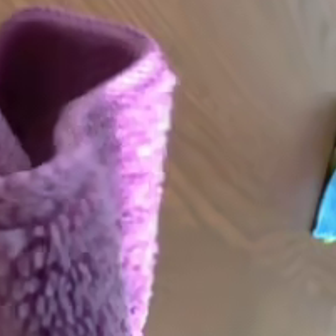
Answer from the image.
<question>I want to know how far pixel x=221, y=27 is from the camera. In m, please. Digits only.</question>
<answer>0.410</answer>
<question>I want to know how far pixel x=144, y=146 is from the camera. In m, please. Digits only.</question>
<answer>0.116</answer>
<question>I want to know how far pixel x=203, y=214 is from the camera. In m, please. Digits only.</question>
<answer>0.436</answer>
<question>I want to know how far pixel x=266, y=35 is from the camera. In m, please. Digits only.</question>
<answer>0.488</answer>
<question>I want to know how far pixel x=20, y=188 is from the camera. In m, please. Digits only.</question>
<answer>0.076</answer>
